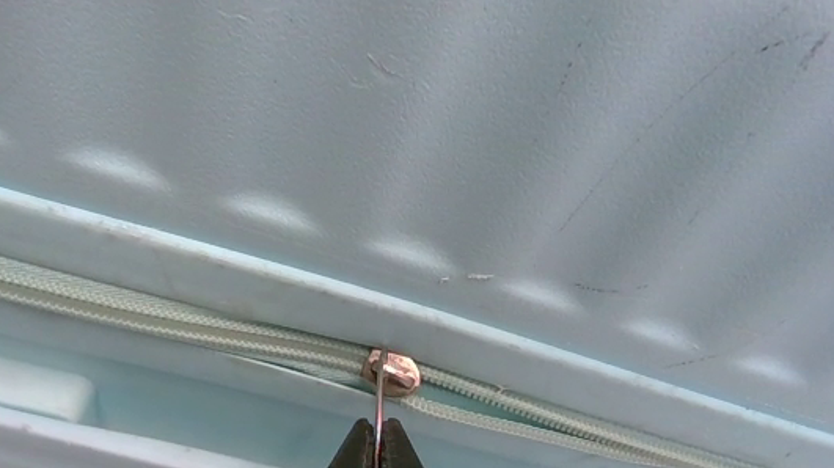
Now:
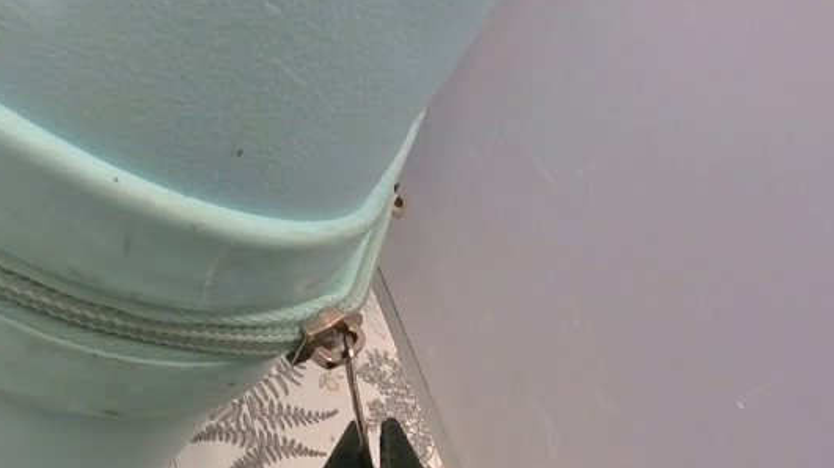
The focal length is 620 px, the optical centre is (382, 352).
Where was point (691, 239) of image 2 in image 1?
out of view
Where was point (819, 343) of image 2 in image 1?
out of view
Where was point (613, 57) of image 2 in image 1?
out of view
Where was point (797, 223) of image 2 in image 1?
out of view
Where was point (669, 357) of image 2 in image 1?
out of view
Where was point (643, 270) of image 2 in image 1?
out of view
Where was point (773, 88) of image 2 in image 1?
out of view
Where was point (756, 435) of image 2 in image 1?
out of view
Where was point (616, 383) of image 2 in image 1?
out of view
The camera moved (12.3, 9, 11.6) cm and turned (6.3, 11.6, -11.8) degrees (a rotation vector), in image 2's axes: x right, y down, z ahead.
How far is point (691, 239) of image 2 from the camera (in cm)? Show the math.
Match in image 1: out of view, so can't triangulate
Depth by eye ~ 26.8 cm
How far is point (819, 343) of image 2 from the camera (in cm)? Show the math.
Match in image 1: out of view, so can't triangulate
Depth by eye ~ 22.3 cm
